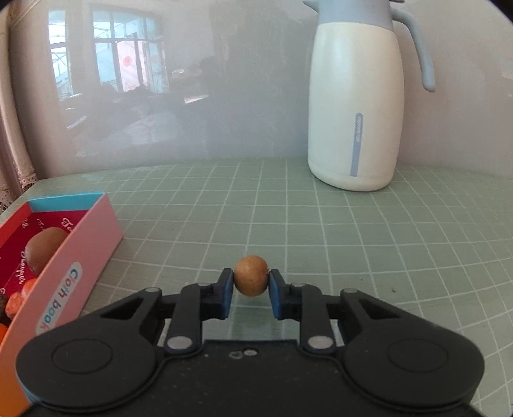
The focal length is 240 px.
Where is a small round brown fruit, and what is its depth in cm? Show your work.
Position in the image: (251, 280)
Opposite edges: (251, 255), (251, 297)
Span in pixels = 297 - 255 = 42 px
Physical span: about 2.3 cm
Distance from the camera = focal length * physical span / span in pixels = 240 * 2.3 / 42 = 13.1 cm
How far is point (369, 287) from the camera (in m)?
0.164
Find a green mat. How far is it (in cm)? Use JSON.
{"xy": [353, 241], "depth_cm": 20.8}
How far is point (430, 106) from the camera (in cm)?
28.9
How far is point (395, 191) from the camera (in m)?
0.273
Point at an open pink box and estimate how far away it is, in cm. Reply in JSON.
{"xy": [80, 253], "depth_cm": 16.3}
